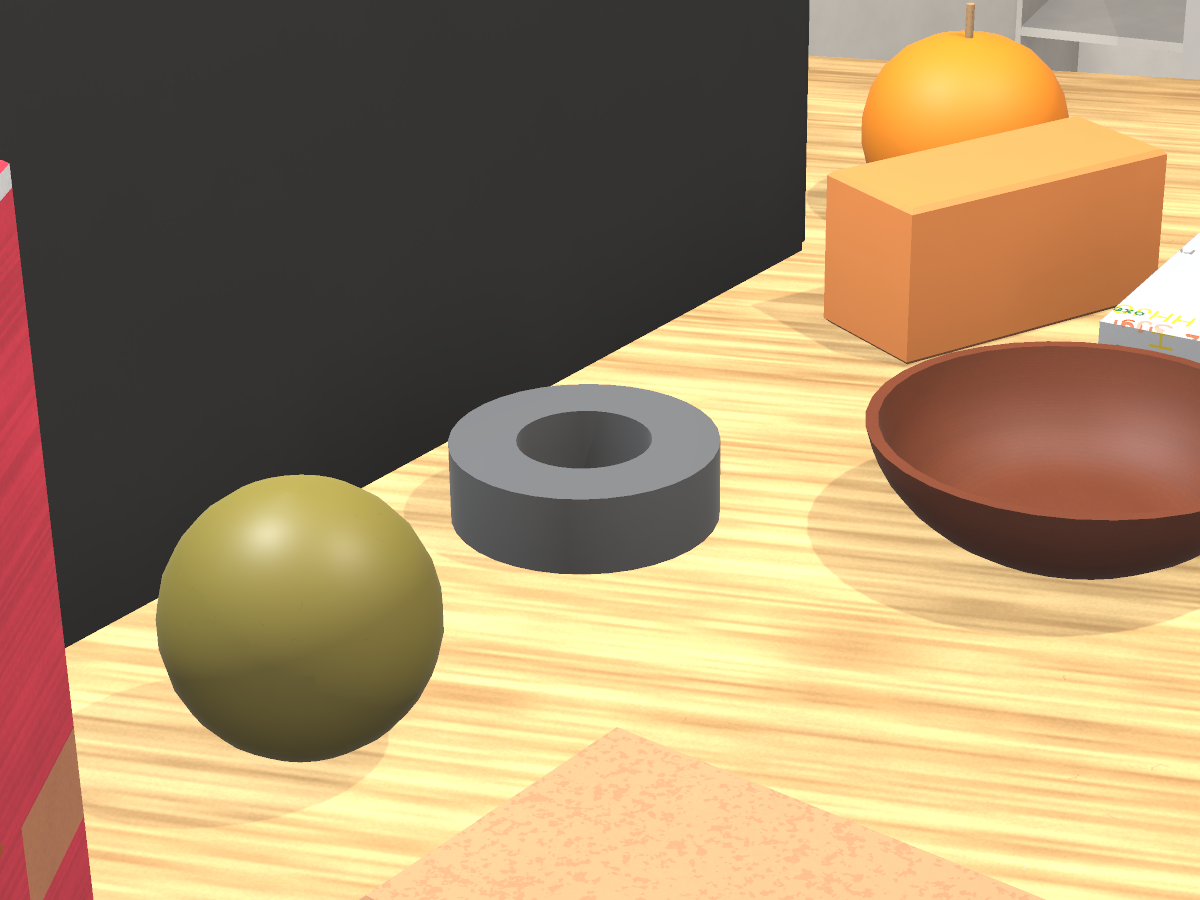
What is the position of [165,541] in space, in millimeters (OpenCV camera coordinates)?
(-97, 20, 592)

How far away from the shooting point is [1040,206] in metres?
0.711

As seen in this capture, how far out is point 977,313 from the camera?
2.338 ft

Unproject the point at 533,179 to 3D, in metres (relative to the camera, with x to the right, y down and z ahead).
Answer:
(-0.017, -0.068, 0.670)

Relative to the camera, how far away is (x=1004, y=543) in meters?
0.575

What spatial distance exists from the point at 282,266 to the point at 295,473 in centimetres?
5.2

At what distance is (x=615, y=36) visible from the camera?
0.683 meters

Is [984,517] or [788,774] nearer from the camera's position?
[788,774]

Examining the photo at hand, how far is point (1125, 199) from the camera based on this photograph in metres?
0.727

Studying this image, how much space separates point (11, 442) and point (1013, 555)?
263 mm

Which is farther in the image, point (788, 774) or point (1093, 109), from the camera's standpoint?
point (1093, 109)

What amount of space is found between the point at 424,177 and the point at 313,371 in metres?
0.055

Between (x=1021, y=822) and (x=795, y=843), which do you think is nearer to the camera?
(x=795, y=843)

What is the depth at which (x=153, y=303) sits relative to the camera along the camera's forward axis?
57.0cm

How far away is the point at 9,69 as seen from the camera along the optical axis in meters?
0.522

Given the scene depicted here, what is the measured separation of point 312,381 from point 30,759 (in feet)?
0.764

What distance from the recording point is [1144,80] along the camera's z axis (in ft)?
3.053
